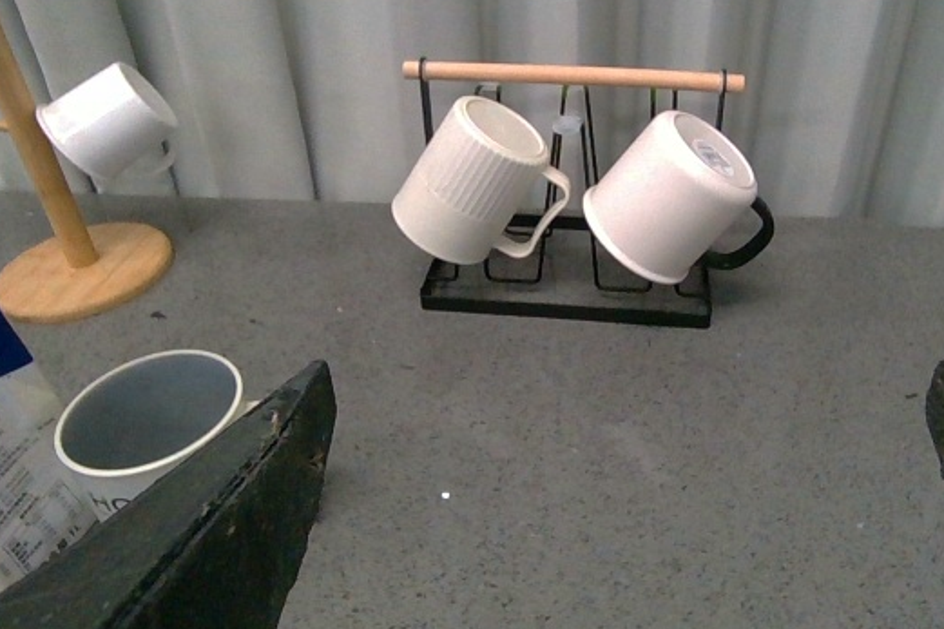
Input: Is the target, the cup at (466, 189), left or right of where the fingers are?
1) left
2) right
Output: 1) left
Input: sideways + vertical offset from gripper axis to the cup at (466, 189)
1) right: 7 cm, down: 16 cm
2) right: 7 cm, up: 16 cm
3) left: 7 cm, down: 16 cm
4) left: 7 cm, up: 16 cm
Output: 3) left: 7 cm, down: 16 cm
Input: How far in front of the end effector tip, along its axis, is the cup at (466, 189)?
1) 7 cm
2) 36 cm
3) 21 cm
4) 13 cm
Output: 2) 36 cm
